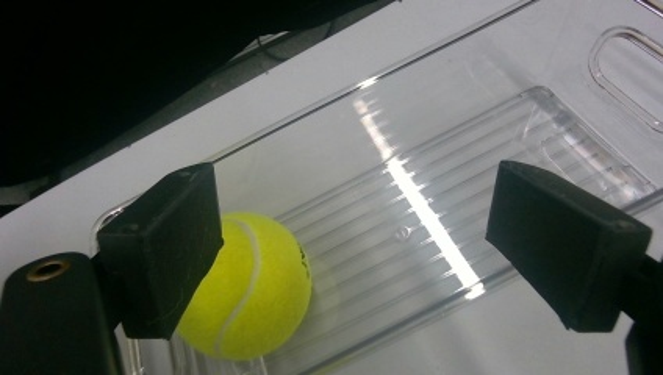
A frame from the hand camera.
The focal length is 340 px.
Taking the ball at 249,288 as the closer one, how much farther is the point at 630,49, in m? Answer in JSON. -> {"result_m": 0.076}
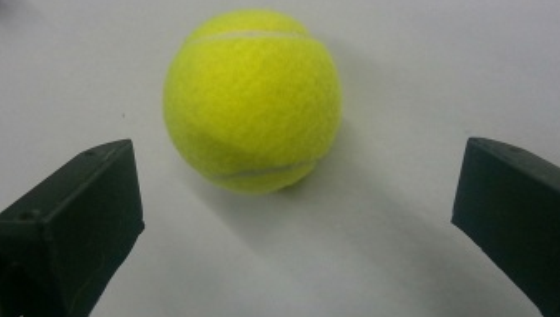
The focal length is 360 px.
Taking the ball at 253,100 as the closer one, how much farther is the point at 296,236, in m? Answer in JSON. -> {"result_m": 0.038}
